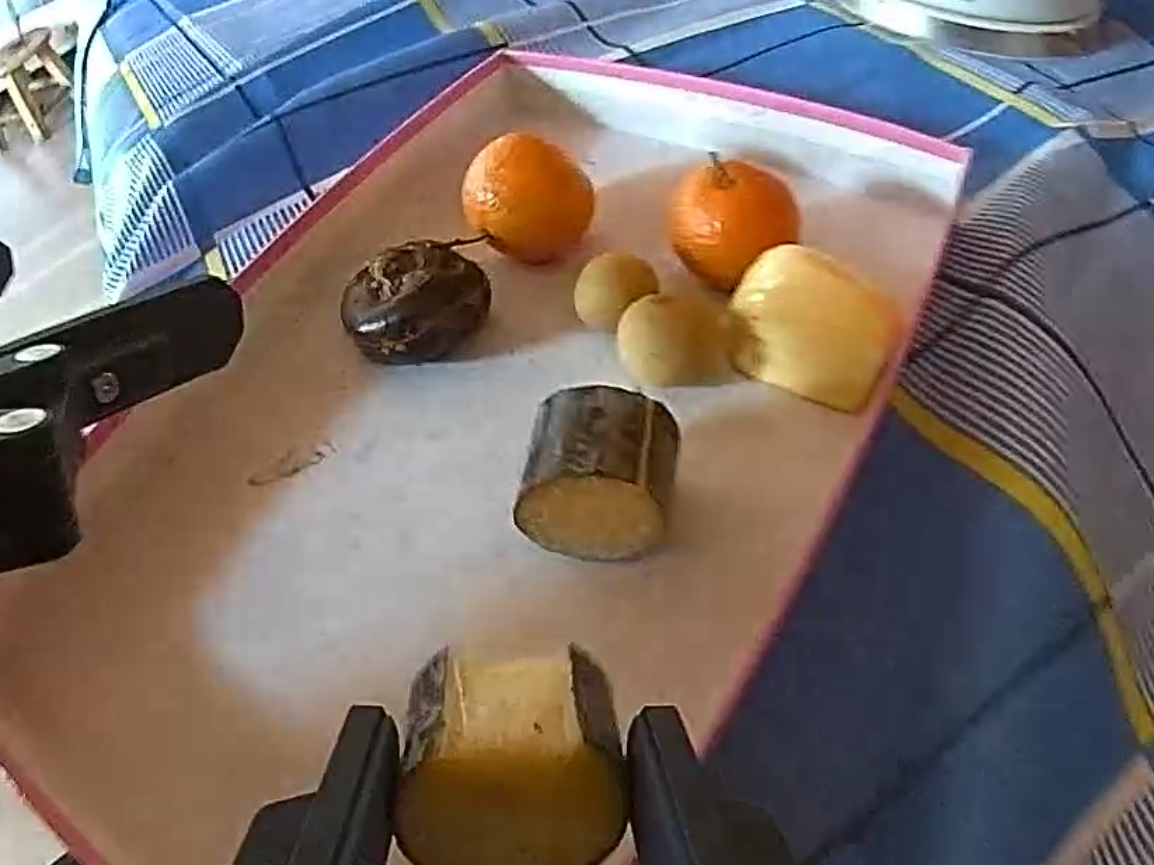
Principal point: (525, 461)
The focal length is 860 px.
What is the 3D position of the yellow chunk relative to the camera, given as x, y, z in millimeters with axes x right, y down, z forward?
(79, -44, 210)
